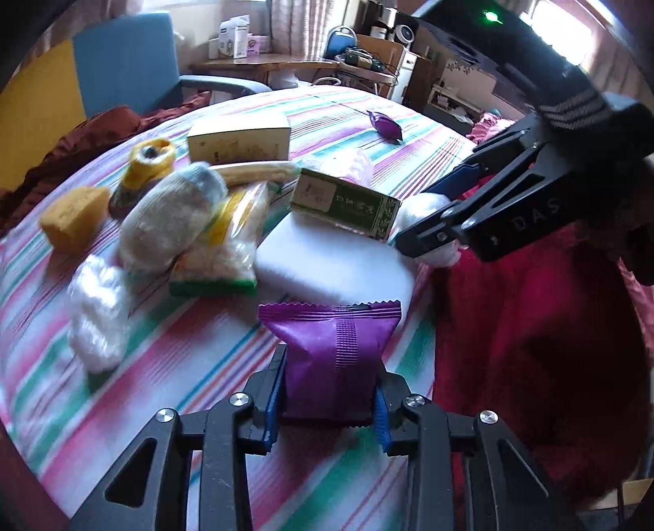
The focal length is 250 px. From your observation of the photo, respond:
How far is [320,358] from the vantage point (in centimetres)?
8.7

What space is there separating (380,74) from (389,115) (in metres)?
1.290

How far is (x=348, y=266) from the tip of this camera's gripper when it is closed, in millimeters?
51

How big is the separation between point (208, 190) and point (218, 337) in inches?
3.29

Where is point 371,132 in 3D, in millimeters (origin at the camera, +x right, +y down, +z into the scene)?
(72, -237, 334)

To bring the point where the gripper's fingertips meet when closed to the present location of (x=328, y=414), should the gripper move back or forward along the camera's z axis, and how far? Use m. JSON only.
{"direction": "back", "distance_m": 0.041}

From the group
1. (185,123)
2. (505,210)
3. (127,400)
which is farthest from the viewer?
(185,123)

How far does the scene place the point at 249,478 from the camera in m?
0.089

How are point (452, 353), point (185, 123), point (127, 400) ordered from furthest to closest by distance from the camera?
1. point (185, 123)
2. point (452, 353)
3. point (127, 400)

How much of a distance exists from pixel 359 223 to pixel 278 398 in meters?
0.120

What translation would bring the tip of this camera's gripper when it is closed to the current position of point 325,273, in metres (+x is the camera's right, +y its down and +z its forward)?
(0.000, -0.042, 0.012)

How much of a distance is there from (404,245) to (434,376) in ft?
0.269

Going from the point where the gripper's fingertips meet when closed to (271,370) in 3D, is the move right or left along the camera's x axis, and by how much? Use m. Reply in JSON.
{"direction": "left", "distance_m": 0.022}

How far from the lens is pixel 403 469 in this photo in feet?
0.330

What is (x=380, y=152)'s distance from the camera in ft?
0.969

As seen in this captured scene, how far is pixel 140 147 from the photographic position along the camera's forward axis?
0.138 metres

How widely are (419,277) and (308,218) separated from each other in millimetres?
90

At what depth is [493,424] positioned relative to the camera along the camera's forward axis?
0.058m

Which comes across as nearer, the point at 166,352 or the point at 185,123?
the point at 166,352

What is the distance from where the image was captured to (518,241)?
2.94 inches

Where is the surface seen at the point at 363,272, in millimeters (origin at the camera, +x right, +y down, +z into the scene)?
(22, -8, 146)

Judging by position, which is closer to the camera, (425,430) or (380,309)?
(425,430)

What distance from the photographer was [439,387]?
0.411ft

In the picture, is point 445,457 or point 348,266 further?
point 348,266

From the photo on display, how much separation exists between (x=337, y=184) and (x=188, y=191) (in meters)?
0.093

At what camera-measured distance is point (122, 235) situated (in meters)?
0.109

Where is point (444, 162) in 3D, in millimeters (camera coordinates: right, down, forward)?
(182, -188, 320)
